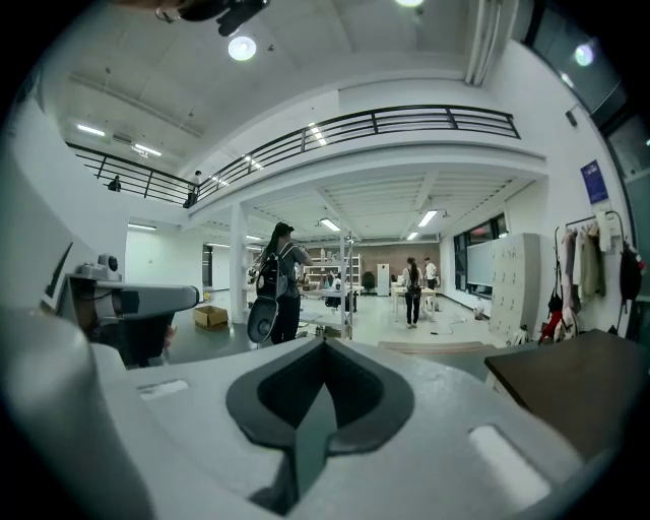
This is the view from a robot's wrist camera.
Does the spot at pixel 389,198 fall at a range of less than 500 centimetres from the camera? Answer: yes
need distance the spot at pixel 454,267 to the spot at pixel 393,156
(Unit: centimetres) A rough figure will do. Answer: 573
In the actual world, the spot at pixel 421,254 is how far from the spot at pixel 383,306, in centimetres? A rough figure will do. Answer: 277
Camera-to-spot at pixel 454,267 range, in centimetres? A rough figure will do. Answer: 517
Work out which of the spot at pixel 393,156 and the spot at pixel 383,306 is closer to the camera. Answer: spot at pixel 393,156
How far does the camera sit from the spot at pixel 310,145, in centimetres? A rough figure will do. Answer: 241
Find the depth of the spot at pixel 197,356. (Unit: centimetres) A rough figure will do. Answer: 137
So is the spot at pixel 421,254 further from the camera than 300 centimetres, would you say? Answer: yes
